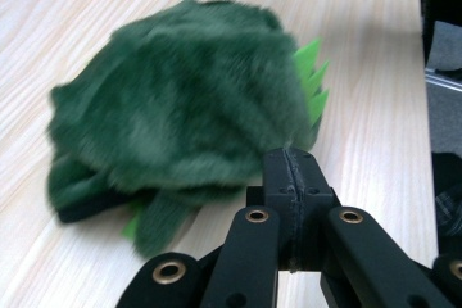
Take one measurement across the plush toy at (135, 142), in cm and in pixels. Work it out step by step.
Real size ≈ 15.0 cm
Endpoints: (50, 202), (289, 36)
Apparent size = √((289 − 50)² + (202 − 36)²) = 291 px
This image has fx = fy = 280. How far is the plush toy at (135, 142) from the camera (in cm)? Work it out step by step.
Depth = focal length × real size / apparent size = 280 × 15.0 / 291 = 14.4 cm
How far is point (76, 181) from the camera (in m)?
0.149
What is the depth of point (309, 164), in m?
0.102
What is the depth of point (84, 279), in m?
0.146
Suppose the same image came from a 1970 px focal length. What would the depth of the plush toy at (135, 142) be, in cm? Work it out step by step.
Depth = focal length × real size / apparent size = 1970 × 15.0 / 291 = 101.5 cm
